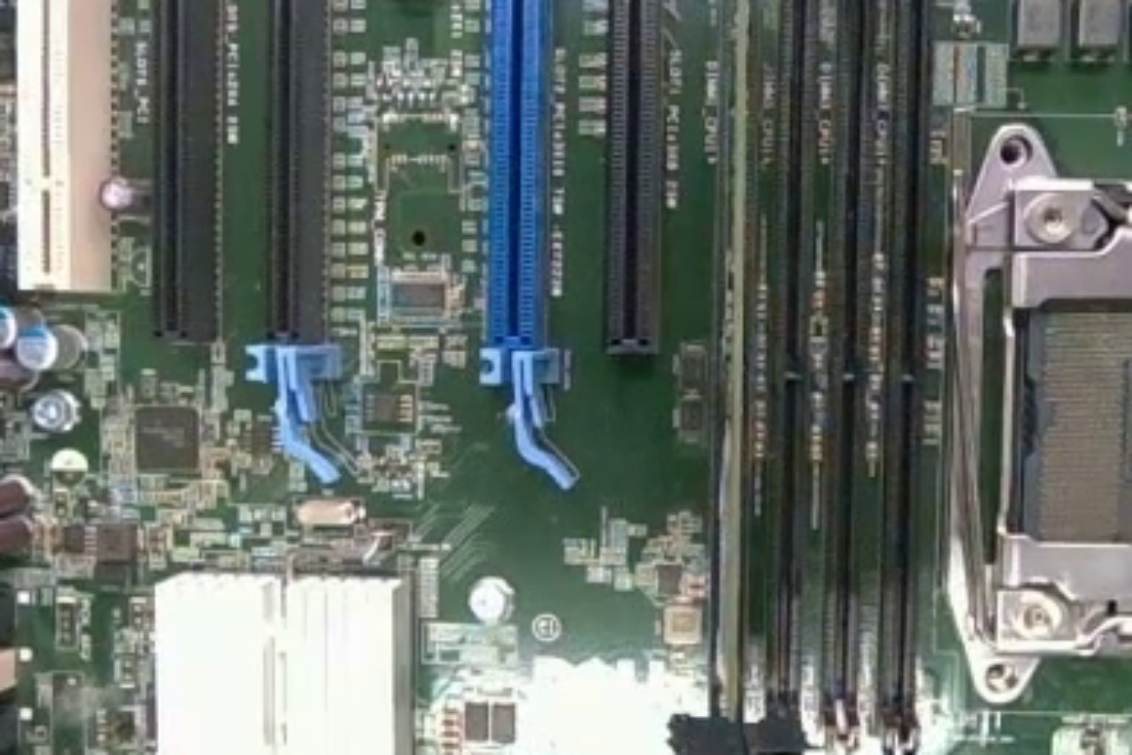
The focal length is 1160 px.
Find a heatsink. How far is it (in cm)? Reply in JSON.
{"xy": [282, 692], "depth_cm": 20.4}
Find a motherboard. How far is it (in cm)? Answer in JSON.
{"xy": [642, 206], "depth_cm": 20.6}
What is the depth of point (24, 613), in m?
0.217
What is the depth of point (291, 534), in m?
0.214
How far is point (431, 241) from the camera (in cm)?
21.1
